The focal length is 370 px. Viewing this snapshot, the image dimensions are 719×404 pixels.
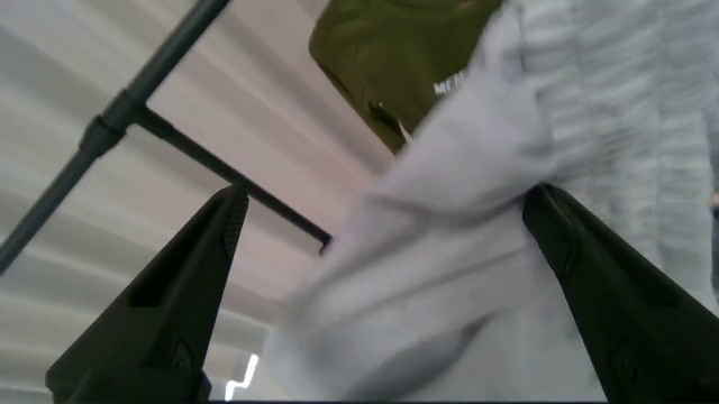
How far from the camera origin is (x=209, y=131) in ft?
3.838

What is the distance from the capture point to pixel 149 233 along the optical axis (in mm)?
1236

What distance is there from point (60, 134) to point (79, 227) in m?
0.306

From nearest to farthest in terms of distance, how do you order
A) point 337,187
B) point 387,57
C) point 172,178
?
point 387,57, point 172,178, point 337,187

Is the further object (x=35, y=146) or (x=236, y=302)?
(x=236, y=302)

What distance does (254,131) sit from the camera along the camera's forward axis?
4.016 ft

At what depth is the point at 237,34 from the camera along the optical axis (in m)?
1.043

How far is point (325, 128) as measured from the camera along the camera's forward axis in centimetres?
130.2

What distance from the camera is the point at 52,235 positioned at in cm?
108.5

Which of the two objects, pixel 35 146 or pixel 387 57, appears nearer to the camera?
pixel 387 57

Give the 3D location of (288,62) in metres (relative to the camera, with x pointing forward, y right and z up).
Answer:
(1.135, -0.213, 0.441)

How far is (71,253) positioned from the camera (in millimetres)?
1129

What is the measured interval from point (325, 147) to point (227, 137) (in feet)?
1.137

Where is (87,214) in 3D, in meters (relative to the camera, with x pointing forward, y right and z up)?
(1.115, -0.832, -0.036)

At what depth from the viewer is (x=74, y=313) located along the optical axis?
1.212 m

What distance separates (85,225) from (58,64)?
1.593 ft

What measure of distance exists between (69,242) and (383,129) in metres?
1.055

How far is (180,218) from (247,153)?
317mm

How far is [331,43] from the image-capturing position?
0.591 m

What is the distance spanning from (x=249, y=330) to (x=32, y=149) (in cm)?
102.7

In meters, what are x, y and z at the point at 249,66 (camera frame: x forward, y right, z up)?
(1.103, -0.323, 0.416)

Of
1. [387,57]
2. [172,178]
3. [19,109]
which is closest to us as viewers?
[387,57]
